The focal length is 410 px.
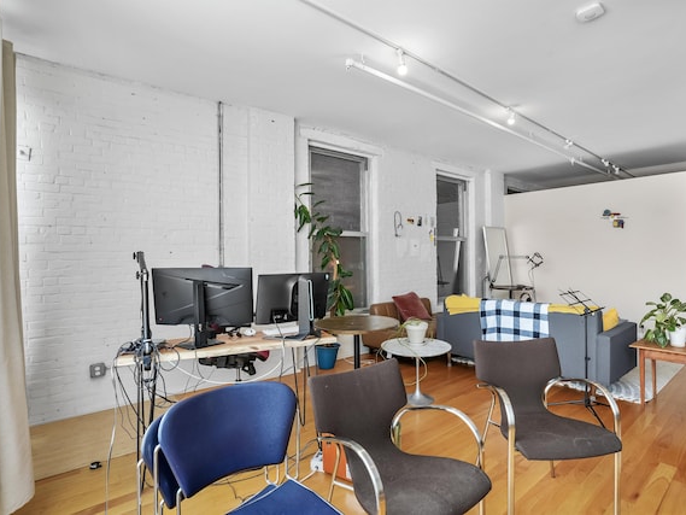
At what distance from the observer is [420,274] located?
623 cm

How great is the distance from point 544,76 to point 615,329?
2.30 metres

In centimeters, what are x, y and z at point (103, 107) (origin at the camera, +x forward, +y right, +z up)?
(356, -203, 127)

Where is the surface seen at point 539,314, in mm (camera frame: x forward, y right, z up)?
(3523, 1692, -487)

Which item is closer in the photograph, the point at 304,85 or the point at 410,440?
the point at 410,440

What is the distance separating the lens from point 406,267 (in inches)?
238

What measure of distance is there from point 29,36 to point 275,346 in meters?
2.77

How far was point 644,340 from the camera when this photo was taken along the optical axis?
3594 millimetres

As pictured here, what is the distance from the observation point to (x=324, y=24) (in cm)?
280

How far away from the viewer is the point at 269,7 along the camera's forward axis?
2.63 m

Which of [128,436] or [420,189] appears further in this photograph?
[420,189]

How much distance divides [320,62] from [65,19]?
1734 millimetres

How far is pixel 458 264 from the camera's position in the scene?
7.17 m

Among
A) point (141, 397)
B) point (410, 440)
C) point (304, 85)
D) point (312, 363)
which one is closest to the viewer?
point (141, 397)

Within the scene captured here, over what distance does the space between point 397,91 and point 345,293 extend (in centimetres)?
223

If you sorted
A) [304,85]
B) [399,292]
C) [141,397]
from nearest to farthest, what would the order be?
[141,397] → [304,85] → [399,292]

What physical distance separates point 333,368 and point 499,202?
15.8ft

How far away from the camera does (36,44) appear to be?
10.0 feet

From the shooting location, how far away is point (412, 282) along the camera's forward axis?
6.11m

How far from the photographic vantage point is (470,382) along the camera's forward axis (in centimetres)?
418

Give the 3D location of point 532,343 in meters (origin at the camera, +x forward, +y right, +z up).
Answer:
(2.38, 1.10, -0.50)

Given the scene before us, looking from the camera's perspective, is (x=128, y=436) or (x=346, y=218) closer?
(x=128, y=436)

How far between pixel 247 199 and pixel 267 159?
1.62ft
